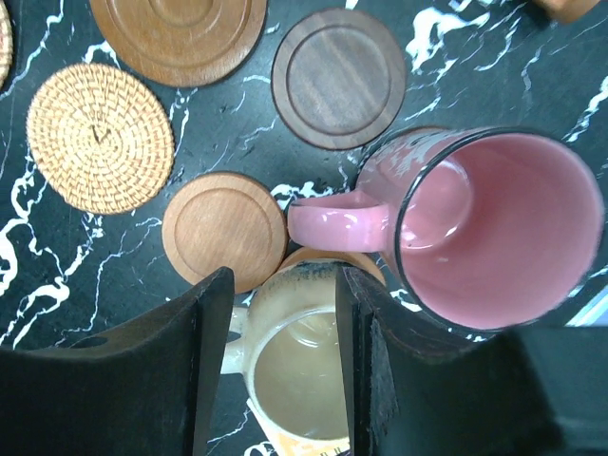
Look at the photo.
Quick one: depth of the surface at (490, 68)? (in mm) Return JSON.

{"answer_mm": 252}

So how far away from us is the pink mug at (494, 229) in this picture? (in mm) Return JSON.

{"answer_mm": 216}

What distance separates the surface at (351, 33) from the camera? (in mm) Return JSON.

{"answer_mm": 240}

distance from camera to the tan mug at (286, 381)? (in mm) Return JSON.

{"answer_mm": 235}

